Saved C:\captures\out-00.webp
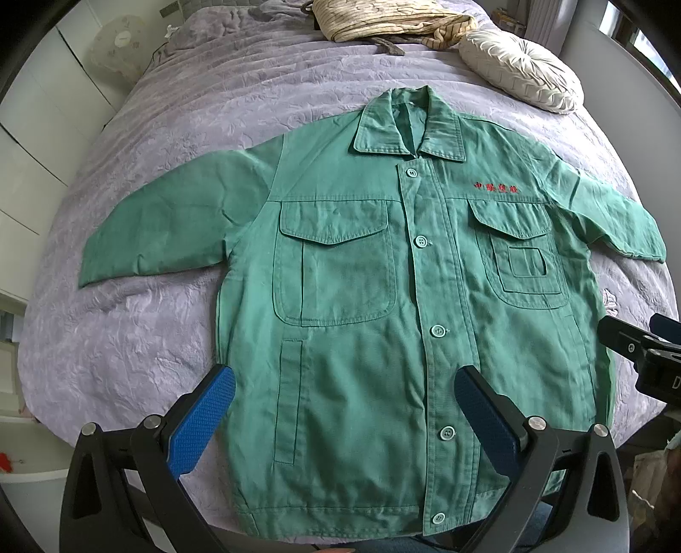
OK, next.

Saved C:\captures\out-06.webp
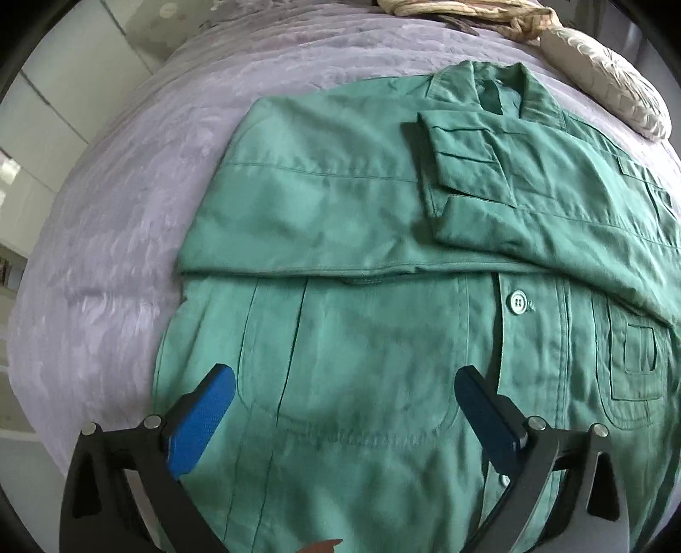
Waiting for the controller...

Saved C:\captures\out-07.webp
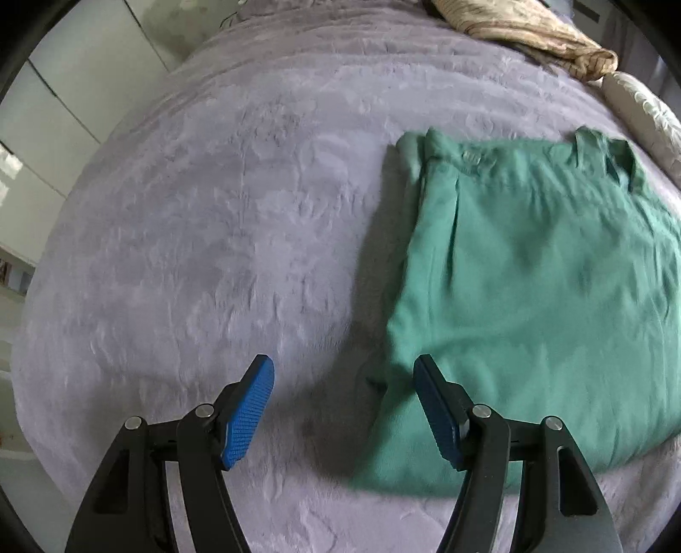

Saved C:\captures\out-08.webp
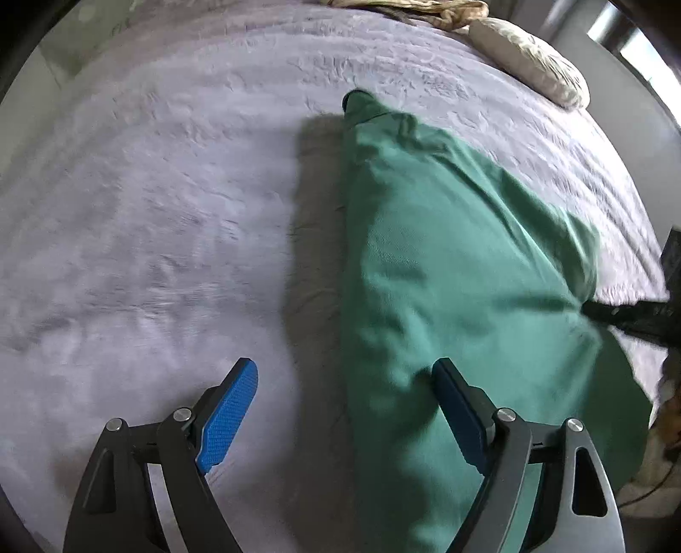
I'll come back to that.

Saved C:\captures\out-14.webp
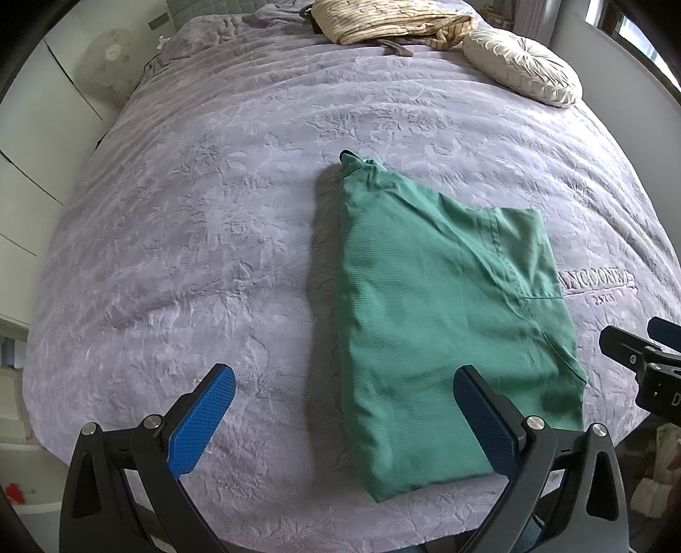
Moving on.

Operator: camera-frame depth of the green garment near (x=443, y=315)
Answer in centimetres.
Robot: 22.8 centimetres
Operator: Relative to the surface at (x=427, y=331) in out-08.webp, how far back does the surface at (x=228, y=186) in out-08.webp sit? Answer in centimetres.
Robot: 4.9 centimetres
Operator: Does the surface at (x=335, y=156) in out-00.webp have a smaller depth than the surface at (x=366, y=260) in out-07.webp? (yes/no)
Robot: no
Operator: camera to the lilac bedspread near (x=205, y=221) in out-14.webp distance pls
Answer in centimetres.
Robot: 32.5 centimetres
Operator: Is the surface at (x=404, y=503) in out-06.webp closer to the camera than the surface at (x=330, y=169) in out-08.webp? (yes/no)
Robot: yes
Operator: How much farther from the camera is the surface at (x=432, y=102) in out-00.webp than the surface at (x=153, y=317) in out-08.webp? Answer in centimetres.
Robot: 20.0 centimetres
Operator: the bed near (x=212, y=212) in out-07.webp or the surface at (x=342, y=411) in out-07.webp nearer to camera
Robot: the surface at (x=342, y=411) in out-07.webp
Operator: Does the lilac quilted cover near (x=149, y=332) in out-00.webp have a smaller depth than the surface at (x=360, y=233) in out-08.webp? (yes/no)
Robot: no
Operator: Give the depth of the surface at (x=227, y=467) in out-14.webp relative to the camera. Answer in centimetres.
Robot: 21.5 centimetres
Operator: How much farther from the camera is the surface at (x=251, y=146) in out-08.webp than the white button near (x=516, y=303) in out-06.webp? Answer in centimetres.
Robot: 2.5 centimetres
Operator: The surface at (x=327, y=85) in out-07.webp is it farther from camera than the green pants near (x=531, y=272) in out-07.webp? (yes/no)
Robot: yes
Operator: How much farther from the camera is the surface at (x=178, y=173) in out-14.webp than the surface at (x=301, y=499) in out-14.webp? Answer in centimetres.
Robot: 15.8 centimetres
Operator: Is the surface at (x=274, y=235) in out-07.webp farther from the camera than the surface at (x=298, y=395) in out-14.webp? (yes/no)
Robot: no
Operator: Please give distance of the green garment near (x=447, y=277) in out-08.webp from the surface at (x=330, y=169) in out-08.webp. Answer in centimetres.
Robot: 11.9 centimetres
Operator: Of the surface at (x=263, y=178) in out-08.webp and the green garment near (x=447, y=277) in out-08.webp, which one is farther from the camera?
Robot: the surface at (x=263, y=178) in out-08.webp
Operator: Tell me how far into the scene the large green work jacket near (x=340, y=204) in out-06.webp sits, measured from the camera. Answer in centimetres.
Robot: 19.6 centimetres
